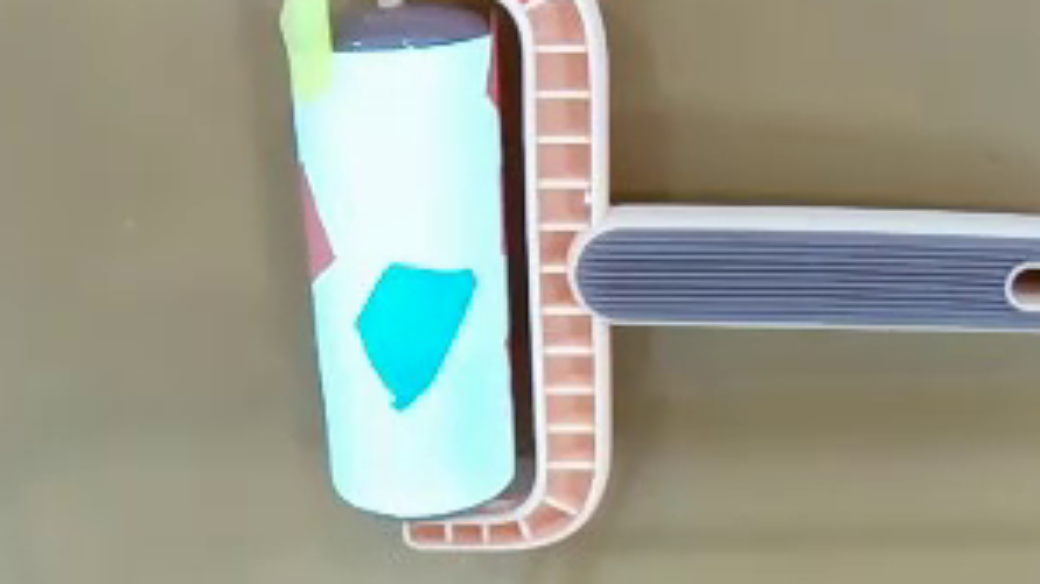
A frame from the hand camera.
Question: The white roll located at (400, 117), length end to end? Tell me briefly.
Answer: Maybe 10.6 centimetres.

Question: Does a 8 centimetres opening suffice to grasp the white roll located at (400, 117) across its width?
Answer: Yes

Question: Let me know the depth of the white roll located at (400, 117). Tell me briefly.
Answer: Depth: 23.7 centimetres.

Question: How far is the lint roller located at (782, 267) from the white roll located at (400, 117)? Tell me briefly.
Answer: Roughly 8.1 centimetres.

